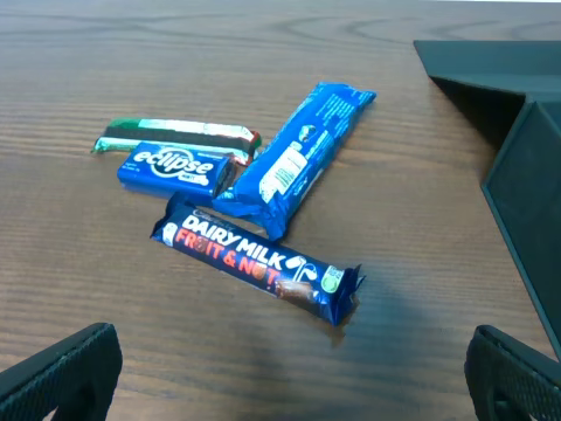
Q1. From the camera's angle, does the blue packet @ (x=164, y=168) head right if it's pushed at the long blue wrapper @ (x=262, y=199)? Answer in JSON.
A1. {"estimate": "yes"}

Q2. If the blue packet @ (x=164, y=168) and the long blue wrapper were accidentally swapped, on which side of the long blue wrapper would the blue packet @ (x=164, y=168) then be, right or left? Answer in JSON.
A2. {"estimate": "right"}

